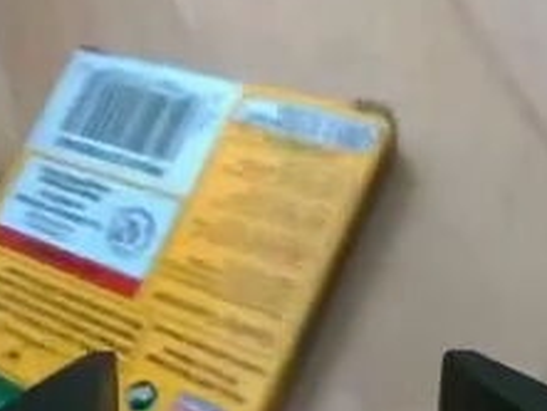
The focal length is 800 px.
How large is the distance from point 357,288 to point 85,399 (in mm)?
59

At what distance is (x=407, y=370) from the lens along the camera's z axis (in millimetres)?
125

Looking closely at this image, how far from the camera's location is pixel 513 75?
0.14 metres

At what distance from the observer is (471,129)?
0.14 meters

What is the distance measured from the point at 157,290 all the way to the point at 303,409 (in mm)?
32

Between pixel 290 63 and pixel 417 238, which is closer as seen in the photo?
pixel 417 238

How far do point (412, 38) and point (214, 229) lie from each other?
52 mm

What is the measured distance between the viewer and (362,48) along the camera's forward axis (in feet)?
0.51

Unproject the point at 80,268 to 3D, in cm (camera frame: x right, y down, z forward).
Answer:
(-3.5, 1.1, 14.2)

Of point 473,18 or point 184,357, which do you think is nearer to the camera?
point 184,357

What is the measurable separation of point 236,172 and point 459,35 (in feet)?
0.16

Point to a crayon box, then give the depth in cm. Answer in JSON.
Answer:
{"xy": [152, 323], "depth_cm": 13.3}

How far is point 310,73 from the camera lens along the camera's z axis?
0.514ft

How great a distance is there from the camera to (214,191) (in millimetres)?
140

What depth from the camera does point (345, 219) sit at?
0.430 feet

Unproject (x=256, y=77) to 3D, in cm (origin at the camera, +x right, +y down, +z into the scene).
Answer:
(-0.4, -2.5, 16.1)

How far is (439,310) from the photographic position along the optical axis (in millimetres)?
128
